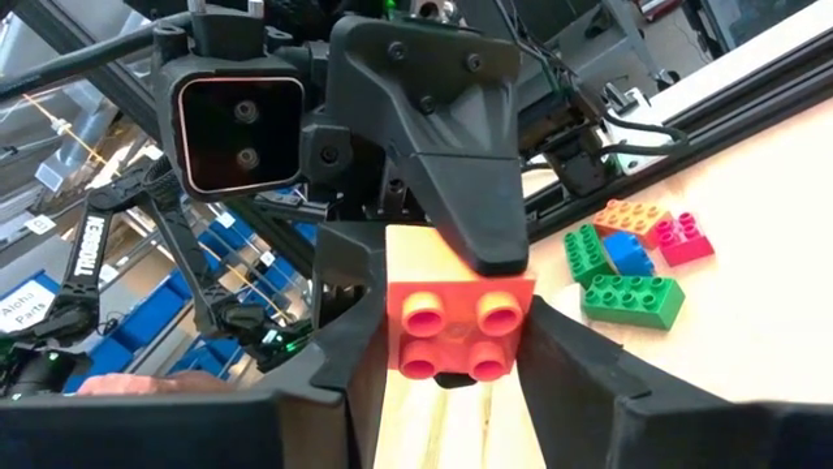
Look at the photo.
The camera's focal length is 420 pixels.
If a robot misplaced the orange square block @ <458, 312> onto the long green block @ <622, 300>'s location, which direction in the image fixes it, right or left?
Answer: left
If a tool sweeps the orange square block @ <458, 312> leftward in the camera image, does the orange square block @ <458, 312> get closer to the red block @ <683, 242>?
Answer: no
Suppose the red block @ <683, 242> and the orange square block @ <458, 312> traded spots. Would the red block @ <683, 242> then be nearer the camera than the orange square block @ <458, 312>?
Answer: yes
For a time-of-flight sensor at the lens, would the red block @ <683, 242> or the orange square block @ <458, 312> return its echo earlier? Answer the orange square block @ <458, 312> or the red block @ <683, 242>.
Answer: the orange square block
